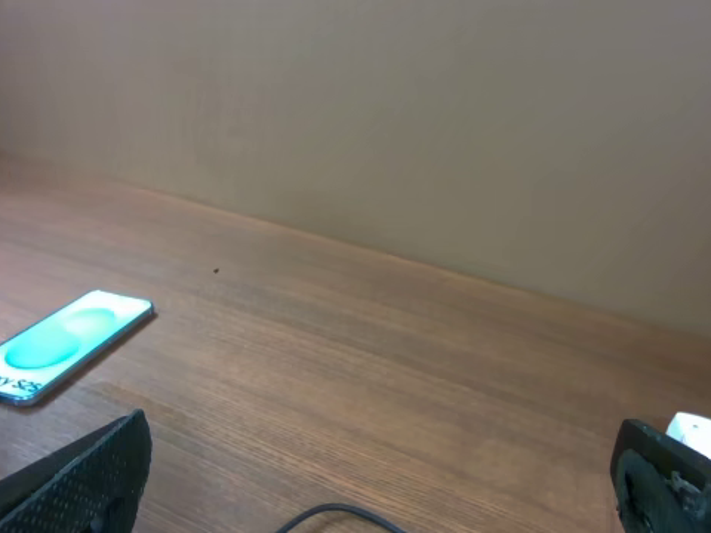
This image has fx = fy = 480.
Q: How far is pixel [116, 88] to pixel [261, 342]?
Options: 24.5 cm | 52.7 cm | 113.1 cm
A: 52.7 cm
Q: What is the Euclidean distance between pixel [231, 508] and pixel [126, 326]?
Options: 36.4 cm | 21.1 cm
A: 21.1 cm
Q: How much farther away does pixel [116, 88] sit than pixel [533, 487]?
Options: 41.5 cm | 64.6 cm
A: 41.5 cm
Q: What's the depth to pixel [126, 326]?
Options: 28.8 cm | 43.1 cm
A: 43.1 cm
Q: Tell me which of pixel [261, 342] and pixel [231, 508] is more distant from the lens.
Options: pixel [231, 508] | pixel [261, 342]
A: pixel [261, 342]
